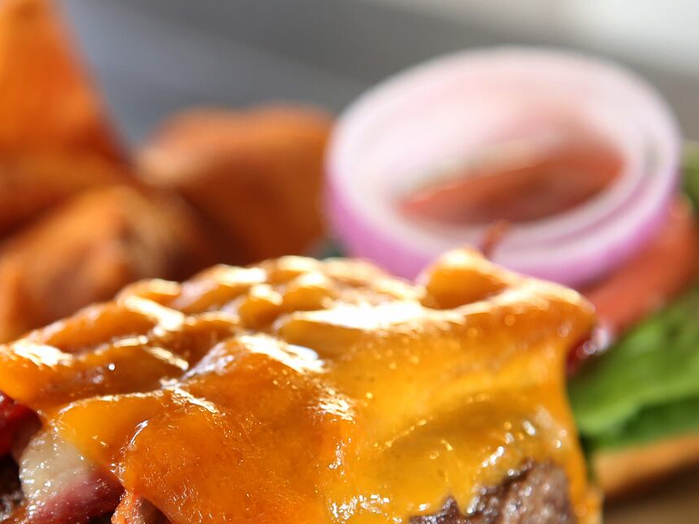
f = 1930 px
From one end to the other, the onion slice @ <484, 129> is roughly 7.9 cm.
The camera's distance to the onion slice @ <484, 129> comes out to 44.3 cm.
